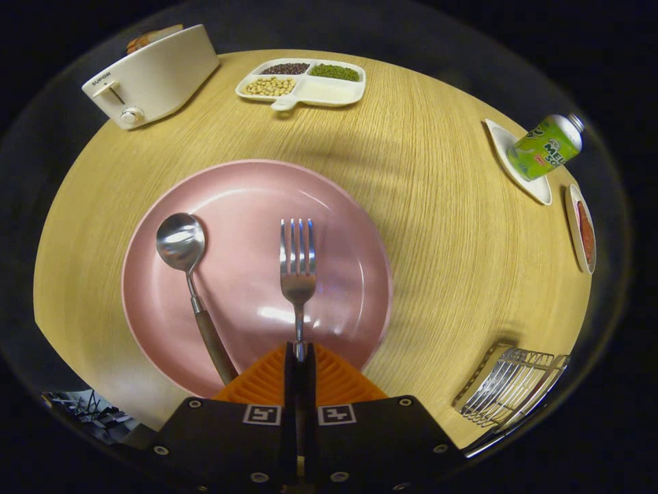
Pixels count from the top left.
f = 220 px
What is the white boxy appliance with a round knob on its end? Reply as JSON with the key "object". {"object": "toaster"}
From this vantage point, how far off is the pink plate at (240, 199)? 168 mm
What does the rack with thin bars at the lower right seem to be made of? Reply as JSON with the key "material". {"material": "metal"}
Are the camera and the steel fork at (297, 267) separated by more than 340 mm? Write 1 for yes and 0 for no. 0
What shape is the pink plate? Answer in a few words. Round
